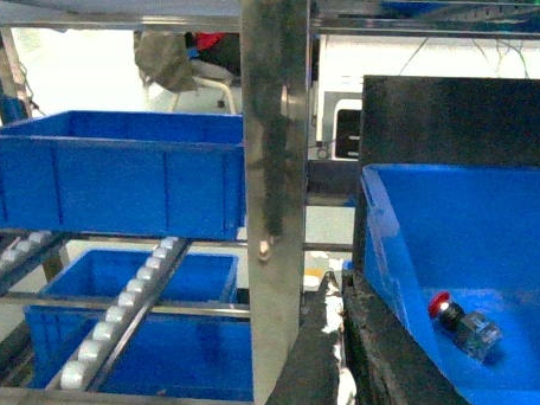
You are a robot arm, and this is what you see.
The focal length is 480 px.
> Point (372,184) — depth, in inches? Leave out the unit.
20
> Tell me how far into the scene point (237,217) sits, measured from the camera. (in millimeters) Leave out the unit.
799
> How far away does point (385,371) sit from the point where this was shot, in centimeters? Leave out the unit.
7
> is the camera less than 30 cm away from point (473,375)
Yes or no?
no
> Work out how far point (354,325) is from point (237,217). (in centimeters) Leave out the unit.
72
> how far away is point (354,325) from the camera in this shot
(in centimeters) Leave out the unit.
8
